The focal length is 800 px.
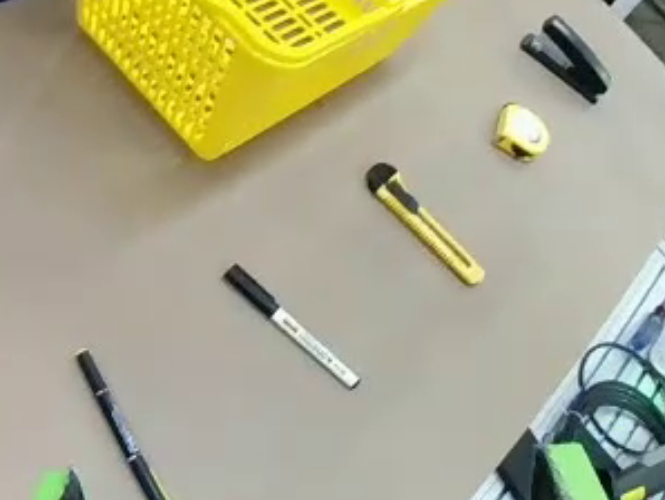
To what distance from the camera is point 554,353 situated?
754 mm

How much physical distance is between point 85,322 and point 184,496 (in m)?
0.146

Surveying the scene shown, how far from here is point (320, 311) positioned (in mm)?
664

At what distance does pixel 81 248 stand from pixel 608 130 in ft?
2.197

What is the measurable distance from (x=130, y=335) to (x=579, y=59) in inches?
25.66

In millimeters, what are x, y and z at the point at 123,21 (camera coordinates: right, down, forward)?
(-166, -185, 617)

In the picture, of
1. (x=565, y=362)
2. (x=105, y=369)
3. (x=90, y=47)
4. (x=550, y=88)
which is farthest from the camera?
(x=550, y=88)

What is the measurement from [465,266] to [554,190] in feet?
0.618

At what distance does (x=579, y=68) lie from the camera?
3.109ft

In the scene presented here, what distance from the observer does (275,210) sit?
691 millimetres

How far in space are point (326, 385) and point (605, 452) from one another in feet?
1.433

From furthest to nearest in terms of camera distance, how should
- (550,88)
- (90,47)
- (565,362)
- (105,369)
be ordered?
(550,88) → (565,362) → (90,47) → (105,369)

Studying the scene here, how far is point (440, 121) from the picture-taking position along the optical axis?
835 mm

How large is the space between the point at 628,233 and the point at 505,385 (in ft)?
0.956

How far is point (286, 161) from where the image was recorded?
2.368ft

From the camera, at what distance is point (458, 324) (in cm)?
71.9

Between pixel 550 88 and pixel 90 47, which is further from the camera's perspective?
pixel 550 88

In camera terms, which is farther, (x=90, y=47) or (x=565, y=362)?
(x=565, y=362)

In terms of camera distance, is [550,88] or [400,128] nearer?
[400,128]

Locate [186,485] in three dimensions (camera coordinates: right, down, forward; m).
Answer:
(-0.102, 0.167, 0.547)

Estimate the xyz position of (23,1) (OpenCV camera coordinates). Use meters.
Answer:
(-0.280, -0.229, 0.676)

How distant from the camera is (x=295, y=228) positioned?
692 millimetres

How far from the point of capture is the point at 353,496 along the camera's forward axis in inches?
23.55
